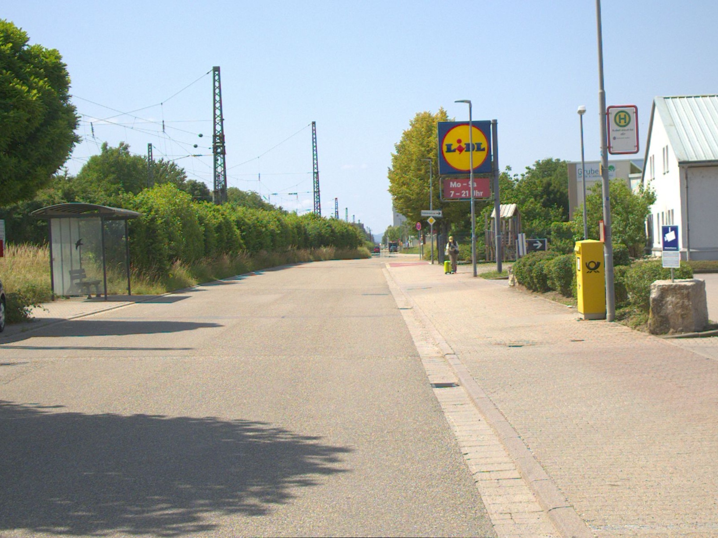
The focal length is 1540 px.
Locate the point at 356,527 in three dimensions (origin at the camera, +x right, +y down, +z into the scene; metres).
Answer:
(-0.01, 1.35, 8.09)

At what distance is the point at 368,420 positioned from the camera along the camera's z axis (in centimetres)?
1270

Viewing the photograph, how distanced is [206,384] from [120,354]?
4.48m

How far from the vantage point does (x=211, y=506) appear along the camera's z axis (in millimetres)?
8768

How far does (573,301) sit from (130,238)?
19883mm

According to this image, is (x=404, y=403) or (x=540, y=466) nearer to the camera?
(x=540, y=466)

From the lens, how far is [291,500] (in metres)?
8.96

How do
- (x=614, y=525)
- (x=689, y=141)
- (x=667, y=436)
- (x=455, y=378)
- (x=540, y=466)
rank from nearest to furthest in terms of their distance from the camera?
1. (x=614, y=525)
2. (x=540, y=466)
3. (x=667, y=436)
4. (x=455, y=378)
5. (x=689, y=141)

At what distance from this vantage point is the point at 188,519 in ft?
27.1

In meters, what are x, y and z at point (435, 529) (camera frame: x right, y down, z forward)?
(0.40, 1.34, 7.99)

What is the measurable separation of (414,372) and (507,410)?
14.0ft

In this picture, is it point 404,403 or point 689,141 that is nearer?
point 404,403

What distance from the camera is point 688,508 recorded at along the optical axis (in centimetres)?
834

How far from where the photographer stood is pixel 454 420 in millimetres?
12704

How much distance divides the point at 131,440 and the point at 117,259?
36.3 meters

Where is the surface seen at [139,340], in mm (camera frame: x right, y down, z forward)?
(-3267, 1059, 22855)

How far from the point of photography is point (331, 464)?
10327 mm

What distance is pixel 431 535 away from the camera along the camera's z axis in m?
7.87

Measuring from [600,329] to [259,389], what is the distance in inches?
335

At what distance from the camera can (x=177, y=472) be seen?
10045 mm

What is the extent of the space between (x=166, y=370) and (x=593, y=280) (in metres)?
13.1

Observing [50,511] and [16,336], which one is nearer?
[50,511]

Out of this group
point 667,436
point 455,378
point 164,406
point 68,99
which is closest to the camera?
point 667,436
